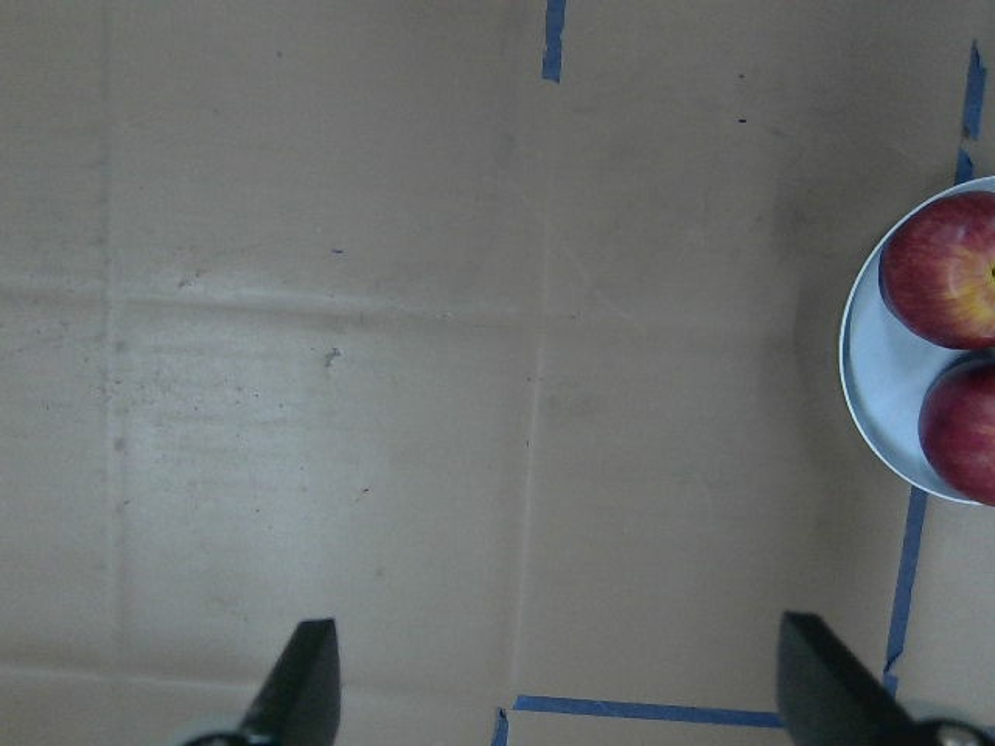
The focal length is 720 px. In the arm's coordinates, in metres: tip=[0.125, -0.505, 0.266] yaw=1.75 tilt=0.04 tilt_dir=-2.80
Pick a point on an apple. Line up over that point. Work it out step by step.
Apple: pixel (938, 260)
Where the gripper would land: (528, 445)
Error right in the picture ~ 0.197 m
Error up in the picture ~ 0.096 m
Picture right, in the arm's axes = (cos(yaw), sin(yaw)) = (cos(1.75), sin(1.75)) = (-0.178, 0.984)
Picture up, in the arm's axes = (-sin(yaw), cos(yaw)) = (-0.984, -0.178)
Move = error right * picture right + error up * picture up = 0.197 * (-0.178, 0.984) + 0.096 * (-0.984, -0.178) = (-0.130, 0.177) m
Target = tip + move = (0.125, -0.505) + (-0.130, 0.177) = (-0.005, -0.328) m
Distance to move = sqrt((-0.130)**2 + 0.177**2) = 0.220 m
Lined up to begin with (within 0.02 m)? 0.220 >= 0.02, so no
